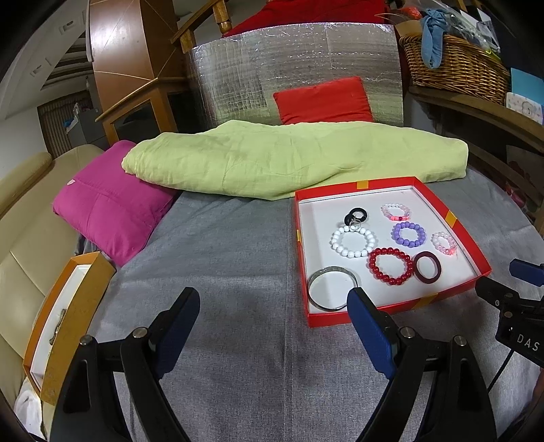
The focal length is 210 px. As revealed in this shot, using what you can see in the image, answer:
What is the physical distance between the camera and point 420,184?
336mm

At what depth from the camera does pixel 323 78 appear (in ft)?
2.40

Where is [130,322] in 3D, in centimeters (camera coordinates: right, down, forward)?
(-22.6, 14.3, 25.5)

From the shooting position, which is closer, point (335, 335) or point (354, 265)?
point (335, 335)

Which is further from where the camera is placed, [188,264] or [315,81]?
[315,81]

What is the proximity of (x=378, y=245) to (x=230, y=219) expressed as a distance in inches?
11.08

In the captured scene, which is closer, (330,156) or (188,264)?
(188,264)

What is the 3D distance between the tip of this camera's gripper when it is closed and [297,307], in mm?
126

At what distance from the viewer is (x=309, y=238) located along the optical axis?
1.060ft

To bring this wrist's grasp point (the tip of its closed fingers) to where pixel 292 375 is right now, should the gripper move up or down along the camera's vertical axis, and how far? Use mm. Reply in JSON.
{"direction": "down", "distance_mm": 108}

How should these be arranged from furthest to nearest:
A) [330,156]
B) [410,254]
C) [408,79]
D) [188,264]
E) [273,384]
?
[408,79], [330,156], [188,264], [410,254], [273,384]

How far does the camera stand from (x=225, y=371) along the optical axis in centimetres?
18.7

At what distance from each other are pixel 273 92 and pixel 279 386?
103.2 centimetres

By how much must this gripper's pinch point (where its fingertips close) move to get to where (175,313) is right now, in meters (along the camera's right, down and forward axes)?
(-0.043, 0.002, -0.048)

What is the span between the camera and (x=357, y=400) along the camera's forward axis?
0.14 meters

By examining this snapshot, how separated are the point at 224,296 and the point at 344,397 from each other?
19.7 cm

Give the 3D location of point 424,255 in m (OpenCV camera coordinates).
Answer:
(0.212, 0.031, 0.232)

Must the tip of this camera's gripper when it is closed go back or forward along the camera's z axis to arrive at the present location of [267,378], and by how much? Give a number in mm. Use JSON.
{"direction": "forward", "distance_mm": 46}

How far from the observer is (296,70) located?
2.377ft

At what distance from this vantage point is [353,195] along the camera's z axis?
38.7 cm

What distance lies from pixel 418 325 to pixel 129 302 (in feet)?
1.42

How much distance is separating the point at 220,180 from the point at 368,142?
361mm

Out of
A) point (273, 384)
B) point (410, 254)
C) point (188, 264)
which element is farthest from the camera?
point (188, 264)

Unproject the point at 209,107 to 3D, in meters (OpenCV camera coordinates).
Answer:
(-0.307, -0.620, 0.867)

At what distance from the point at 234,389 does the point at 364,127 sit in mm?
608

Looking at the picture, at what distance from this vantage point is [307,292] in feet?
0.77

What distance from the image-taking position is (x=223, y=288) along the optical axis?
0.28 meters
